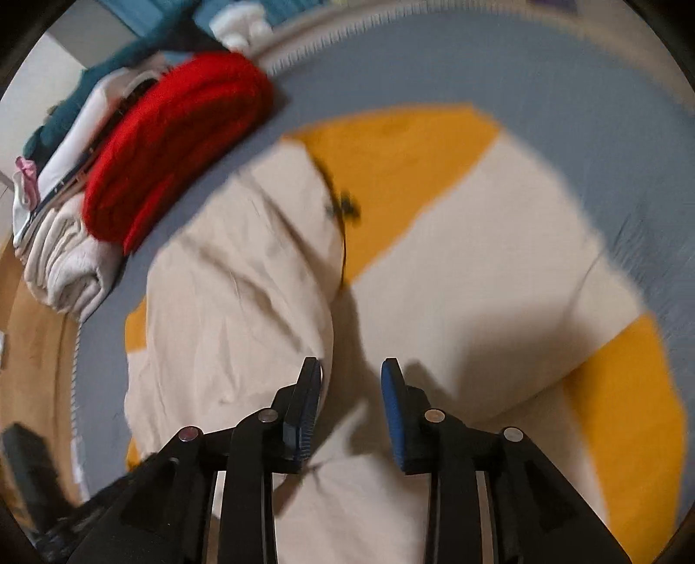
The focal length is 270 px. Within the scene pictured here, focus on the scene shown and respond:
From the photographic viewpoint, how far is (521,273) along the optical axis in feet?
0.451

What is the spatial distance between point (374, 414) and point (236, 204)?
0.220 m

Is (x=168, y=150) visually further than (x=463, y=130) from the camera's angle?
Yes

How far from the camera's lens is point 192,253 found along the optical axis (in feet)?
0.784

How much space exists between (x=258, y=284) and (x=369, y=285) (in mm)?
83

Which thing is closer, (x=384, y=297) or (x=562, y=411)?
(x=562, y=411)

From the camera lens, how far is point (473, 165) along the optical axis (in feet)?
0.591

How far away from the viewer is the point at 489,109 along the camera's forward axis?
0.211 meters

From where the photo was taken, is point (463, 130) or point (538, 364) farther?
point (463, 130)

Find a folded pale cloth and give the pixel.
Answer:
[65, 264]

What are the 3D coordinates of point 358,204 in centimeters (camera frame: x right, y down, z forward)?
(0.8, -7.4, 21.2)

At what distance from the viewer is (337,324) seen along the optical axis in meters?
0.184

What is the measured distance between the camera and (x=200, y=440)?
6.4 cm

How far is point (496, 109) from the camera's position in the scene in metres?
0.207

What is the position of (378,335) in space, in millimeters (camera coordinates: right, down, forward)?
(19, 26, 168)

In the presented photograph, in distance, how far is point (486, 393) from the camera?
0.408 ft

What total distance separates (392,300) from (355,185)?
0.112m

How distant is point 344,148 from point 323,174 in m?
0.040

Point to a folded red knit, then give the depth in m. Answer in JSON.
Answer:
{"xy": [173, 143], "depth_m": 0.367}
